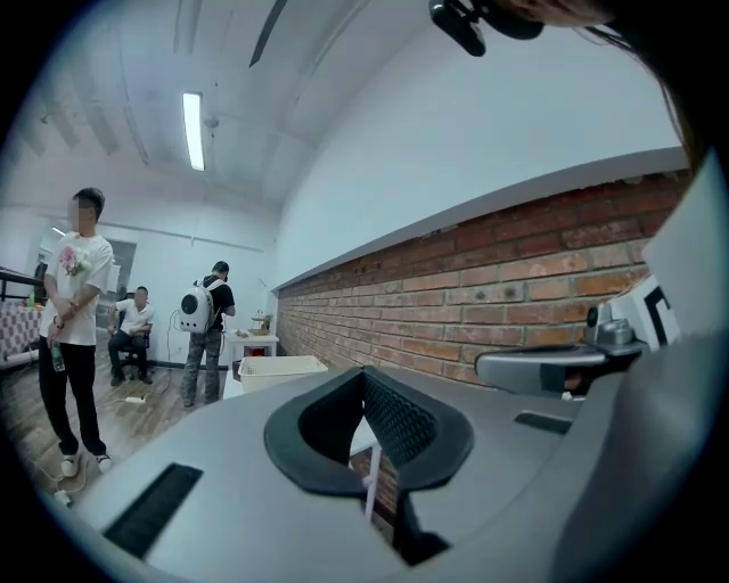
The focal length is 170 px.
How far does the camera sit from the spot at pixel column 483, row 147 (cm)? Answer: 32.3 cm.
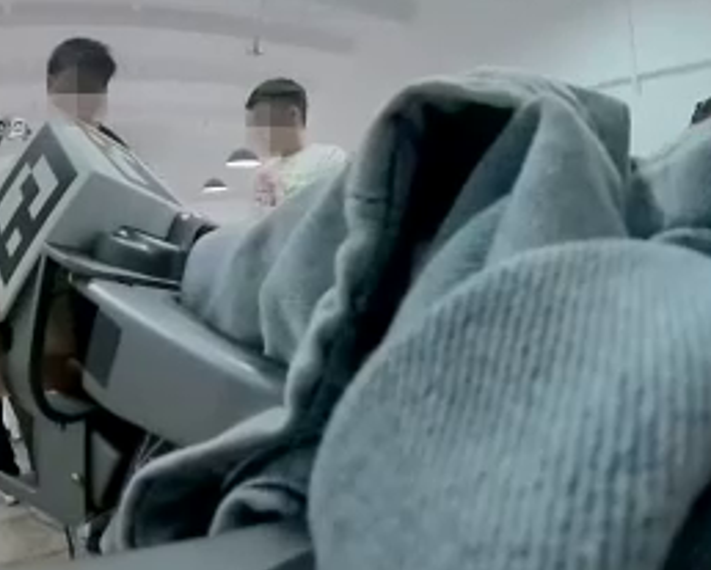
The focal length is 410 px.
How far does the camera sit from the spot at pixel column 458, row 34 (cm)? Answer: 363.8 cm.
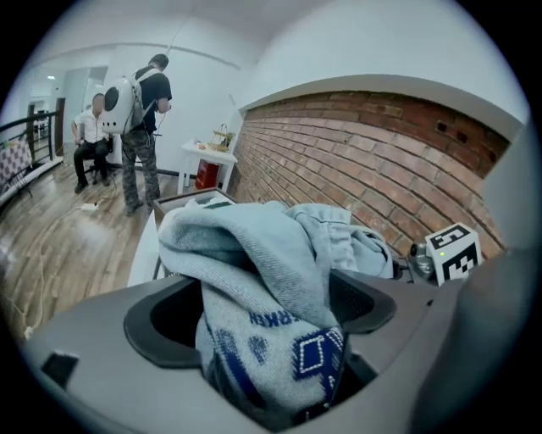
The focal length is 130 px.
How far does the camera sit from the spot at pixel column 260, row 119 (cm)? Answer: 127.5 cm.
